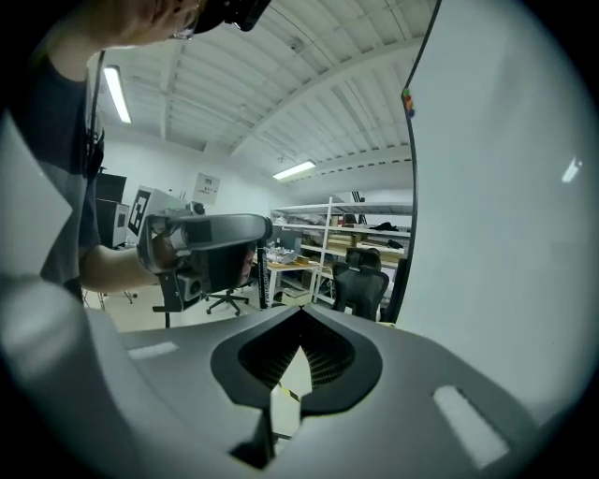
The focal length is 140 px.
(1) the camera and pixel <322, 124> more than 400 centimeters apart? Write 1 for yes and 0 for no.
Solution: 0
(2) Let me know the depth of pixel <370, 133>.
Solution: 167 centimeters
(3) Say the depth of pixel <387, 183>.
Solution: 229 centimeters
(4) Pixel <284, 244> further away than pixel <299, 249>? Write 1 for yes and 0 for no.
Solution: 1
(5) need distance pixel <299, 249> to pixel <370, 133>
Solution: 203 centimeters
